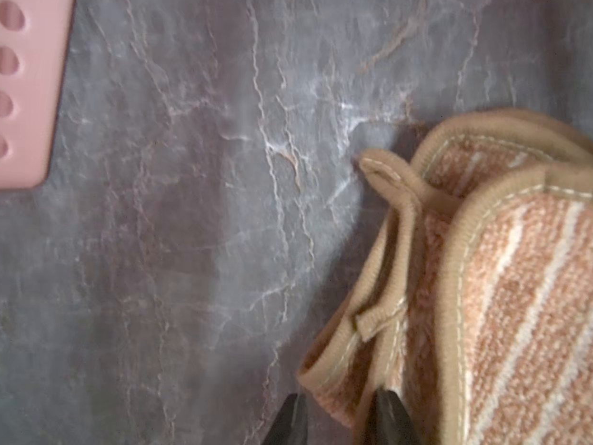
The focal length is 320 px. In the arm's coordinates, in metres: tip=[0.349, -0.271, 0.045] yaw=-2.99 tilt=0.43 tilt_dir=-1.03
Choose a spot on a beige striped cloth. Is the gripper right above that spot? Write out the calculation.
Beige striped cloth: at (575, 319)
Where the gripper would land: (349, 379)
Error right in the picture ≈ 0.065 m
Error up in the picture ≈ 0.026 m
Picture right, in the arm's axes = (cos(yaw), sin(yaw)) = (cos(-2.99), sin(-2.99)) = (-0.989, -0.151)
Picture up, in the arm's axes = (-sin(yaw), cos(yaw)) = (0.151, -0.989)
Move = error right · picture right + error up · picture up = 0.065 · (-0.989, -0.151) + 0.026 · (0.151, -0.989) = (-0.060, -0.036) m
Target = tip + move = (0.349, -0.271) + (-0.060, -0.036) = (0.289, -0.307) m
Distance to move = √((-0.060)² + (-0.036)²) = 0.070 m
Lined up (within 0.02 m)? 0.070 ≥ 0.02, so no
